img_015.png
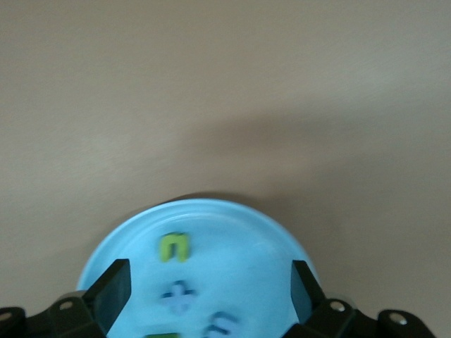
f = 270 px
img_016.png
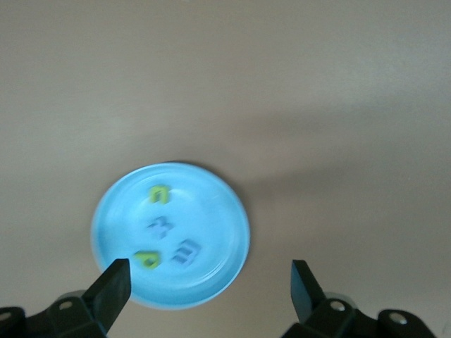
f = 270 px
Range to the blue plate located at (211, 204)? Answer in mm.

366 millimeters

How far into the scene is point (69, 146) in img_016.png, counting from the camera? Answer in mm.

351 millimeters

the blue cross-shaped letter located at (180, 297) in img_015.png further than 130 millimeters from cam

yes

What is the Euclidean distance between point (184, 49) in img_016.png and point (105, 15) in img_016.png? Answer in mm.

101 millimeters

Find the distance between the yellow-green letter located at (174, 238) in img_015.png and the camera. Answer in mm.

229 millimeters

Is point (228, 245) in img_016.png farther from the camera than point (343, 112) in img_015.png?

yes

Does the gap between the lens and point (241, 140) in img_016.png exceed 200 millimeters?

yes

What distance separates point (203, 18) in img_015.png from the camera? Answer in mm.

225 millimeters

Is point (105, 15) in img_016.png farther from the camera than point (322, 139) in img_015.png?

yes

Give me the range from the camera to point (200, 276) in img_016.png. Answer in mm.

381 millimeters

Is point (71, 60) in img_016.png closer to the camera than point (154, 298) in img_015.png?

no

